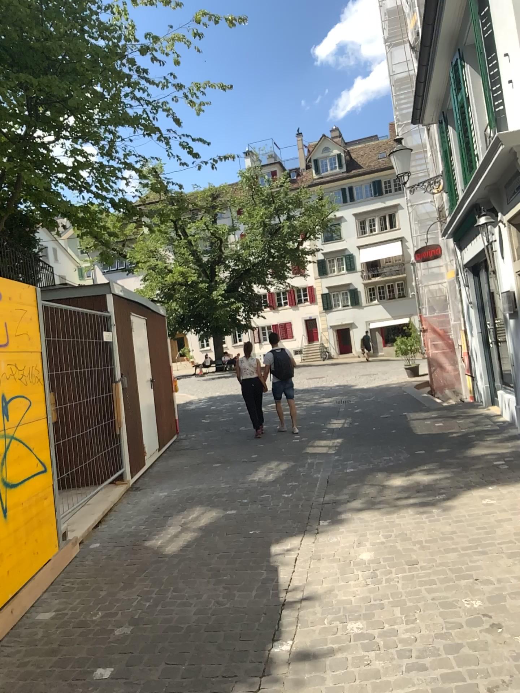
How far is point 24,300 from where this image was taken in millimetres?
4051

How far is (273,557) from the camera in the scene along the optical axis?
4051 millimetres

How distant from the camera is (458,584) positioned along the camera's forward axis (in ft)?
10.4

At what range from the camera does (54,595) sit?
12.6ft

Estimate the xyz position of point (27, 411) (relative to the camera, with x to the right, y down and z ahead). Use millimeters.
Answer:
(-1576, 451, 3922)

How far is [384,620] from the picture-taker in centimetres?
293

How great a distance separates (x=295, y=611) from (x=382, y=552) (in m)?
0.86

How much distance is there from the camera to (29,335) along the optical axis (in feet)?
13.3

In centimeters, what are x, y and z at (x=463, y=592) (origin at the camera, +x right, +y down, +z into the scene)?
(106, 131, 306)

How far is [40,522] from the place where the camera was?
4039 millimetres

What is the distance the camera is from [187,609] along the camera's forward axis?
11.3 ft

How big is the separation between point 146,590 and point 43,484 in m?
1.05

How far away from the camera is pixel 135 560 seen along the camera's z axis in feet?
14.3

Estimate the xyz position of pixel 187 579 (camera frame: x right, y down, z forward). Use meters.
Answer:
(-0.49, 1.57, 3.88)
